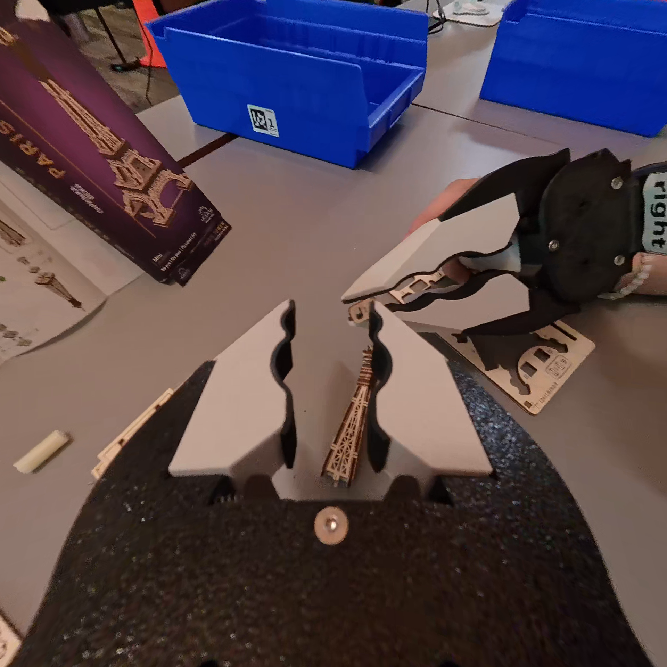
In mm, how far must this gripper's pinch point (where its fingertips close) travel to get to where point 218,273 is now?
163

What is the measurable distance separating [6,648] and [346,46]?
0.67m

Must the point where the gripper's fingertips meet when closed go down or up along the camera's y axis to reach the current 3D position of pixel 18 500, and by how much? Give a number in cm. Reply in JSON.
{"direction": "down", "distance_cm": 11.5}

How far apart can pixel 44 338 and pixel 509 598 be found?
31.1 centimetres

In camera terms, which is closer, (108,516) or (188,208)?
(108,516)

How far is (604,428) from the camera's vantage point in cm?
19.4

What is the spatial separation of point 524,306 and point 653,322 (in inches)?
7.21

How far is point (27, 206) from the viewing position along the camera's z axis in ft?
0.66

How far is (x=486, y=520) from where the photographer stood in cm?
5.4

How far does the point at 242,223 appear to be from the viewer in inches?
11.93

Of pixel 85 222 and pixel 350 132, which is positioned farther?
pixel 350 132

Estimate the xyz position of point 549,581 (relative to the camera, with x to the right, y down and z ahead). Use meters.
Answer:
(0.034, 0.039, 0.044)

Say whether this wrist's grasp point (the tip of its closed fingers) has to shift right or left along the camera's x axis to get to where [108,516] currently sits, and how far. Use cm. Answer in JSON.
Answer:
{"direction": "left", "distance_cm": 4.4}

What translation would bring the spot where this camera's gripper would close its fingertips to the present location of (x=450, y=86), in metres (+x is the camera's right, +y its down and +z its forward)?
(0.211, -0.430, 0.351)

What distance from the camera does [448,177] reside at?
0.35 metres

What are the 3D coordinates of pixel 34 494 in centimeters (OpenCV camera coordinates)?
(-18.2, 9.8, 17.1)

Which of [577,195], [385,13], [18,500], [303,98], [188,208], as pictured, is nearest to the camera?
[577,195]

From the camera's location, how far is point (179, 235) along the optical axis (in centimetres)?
25.7

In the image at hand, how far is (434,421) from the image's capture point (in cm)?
7.4

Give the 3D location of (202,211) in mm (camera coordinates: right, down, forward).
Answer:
(-128, -119, 273)

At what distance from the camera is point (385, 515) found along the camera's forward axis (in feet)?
0.17

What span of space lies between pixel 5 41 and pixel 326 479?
0.34m

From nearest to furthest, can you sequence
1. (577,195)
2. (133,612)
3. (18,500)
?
(133,612)
(577,195)
(18,500)

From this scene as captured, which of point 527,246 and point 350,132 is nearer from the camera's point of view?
point 527,246

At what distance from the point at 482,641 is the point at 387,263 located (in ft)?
0.45

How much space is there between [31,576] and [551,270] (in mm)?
327

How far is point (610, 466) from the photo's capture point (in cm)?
18.1
